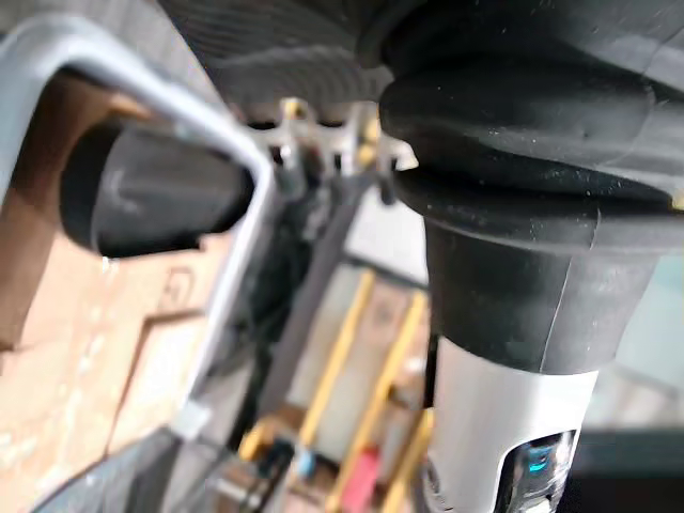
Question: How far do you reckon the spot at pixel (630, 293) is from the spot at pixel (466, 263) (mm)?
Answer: About 33 mm.

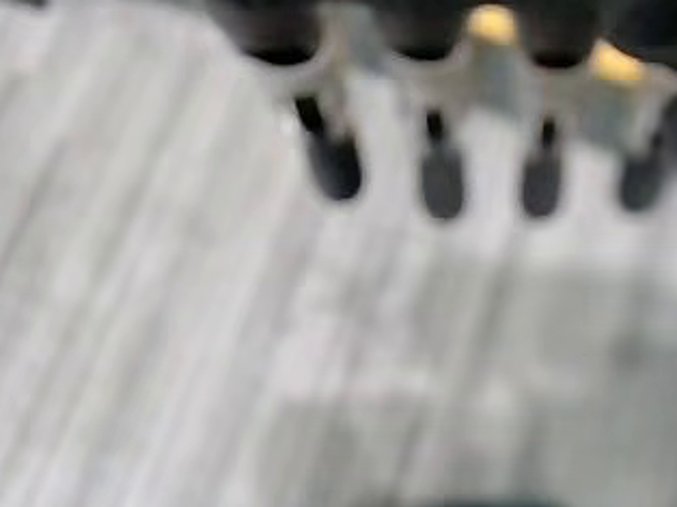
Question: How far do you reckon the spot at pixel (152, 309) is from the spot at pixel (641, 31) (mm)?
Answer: About 469 mm.

